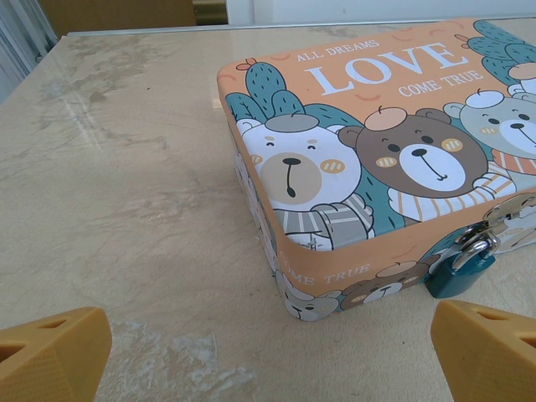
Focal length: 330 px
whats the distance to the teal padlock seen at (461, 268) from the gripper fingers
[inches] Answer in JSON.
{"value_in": 4.2}
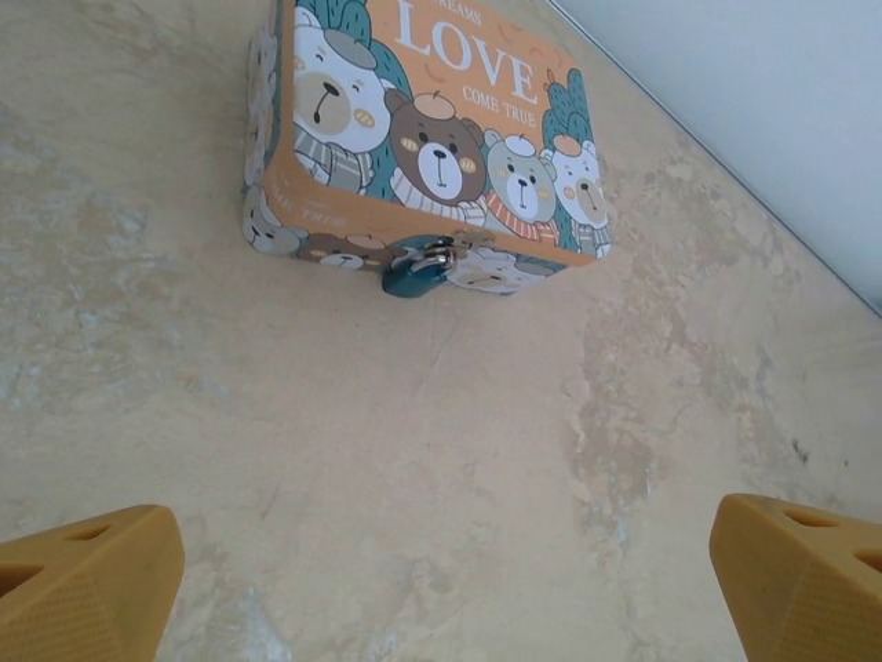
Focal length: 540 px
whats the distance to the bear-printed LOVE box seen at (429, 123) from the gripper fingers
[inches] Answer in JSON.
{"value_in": 7.2}
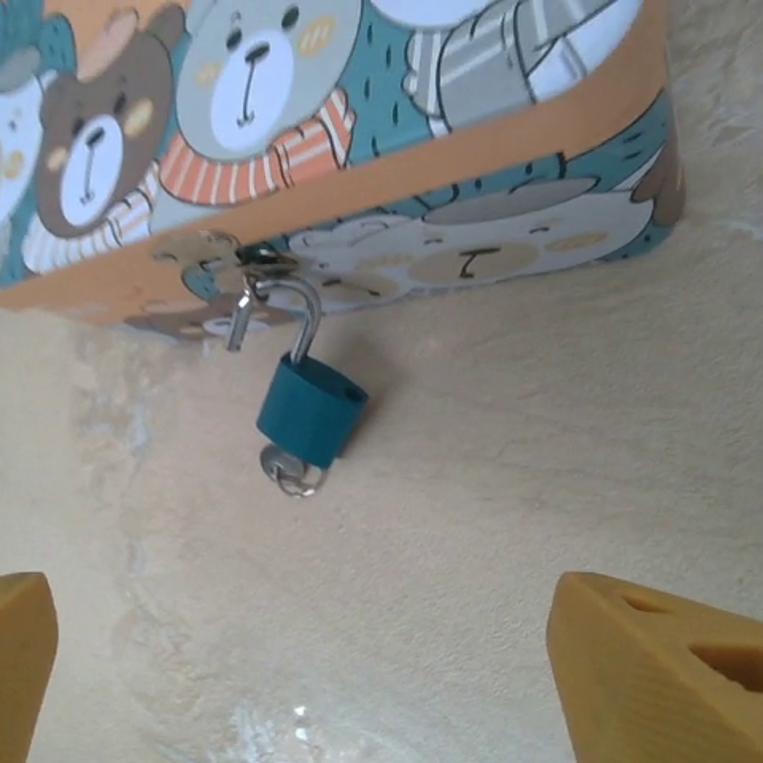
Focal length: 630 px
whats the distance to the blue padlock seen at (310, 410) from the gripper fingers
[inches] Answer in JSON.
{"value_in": 2.8}
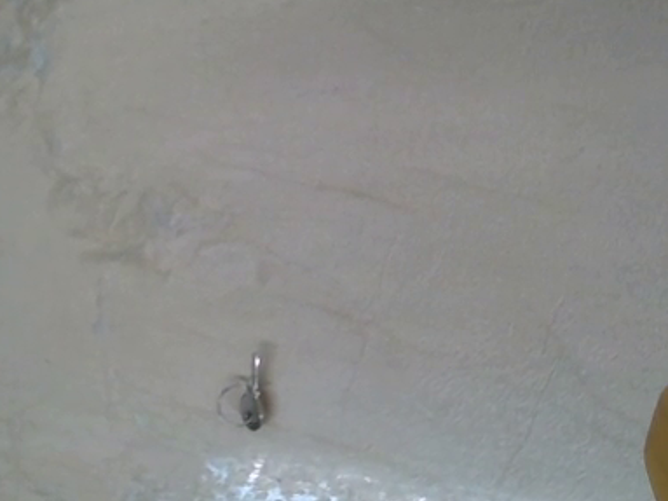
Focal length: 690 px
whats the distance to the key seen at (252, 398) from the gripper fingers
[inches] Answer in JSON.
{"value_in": 7.1}
